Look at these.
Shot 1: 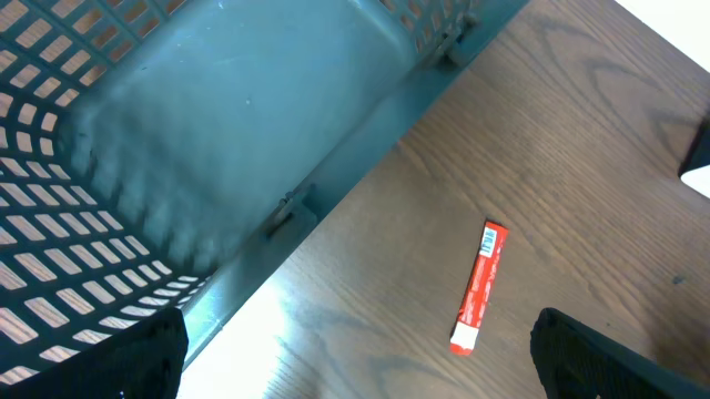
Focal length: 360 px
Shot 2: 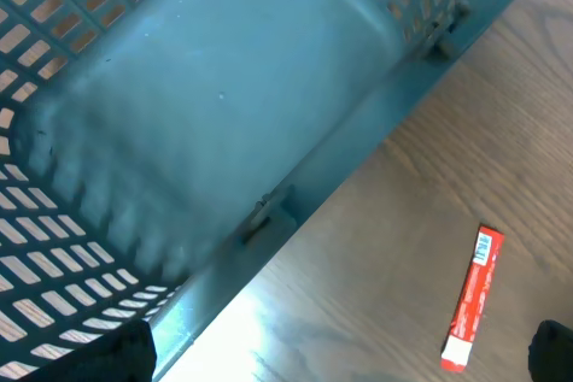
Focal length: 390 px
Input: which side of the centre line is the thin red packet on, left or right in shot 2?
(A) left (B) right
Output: B
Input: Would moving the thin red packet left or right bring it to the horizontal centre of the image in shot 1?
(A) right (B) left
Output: B
